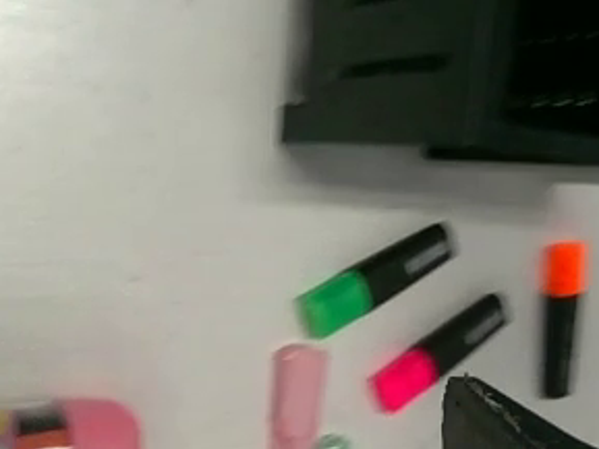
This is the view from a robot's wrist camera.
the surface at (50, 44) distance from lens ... 35 cm.
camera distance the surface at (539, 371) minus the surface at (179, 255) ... 16 cm.
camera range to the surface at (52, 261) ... 36 cm.
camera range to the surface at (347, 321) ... 44 cm.
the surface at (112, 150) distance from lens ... 37 cm.
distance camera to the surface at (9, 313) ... 35 cm.
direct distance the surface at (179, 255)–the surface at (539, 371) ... 29 cm.
